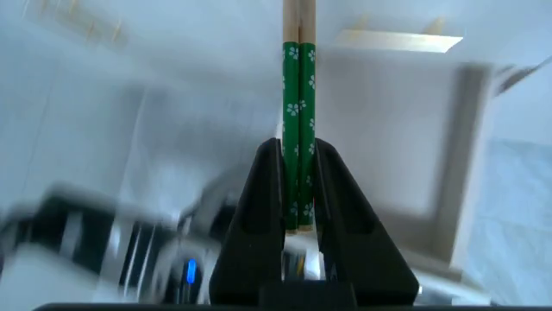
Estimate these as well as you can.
> Which object lies further away from the lens, the point at x=374, y=88 or the point at x=249, y=15?
The point at x=374, y=88
> Which object lies further away from the lens, the point at x=158, y=32 or the point at x=83, y=124?
The point at x=83, y=124
> Which object lies further away from the lens, the point at x=335, y=31 or the point at x=365, y=123?
The point at x=365, y=123
> Give the depth of the point at x=116, y=82 relative to the camera. Give it in centimeters.
112.5 cm
> If you stretched a string from the point at x=83, y=124 straight to the point at x=335, y=31, how long would it be? Give it in centimeters.
105.3 cm
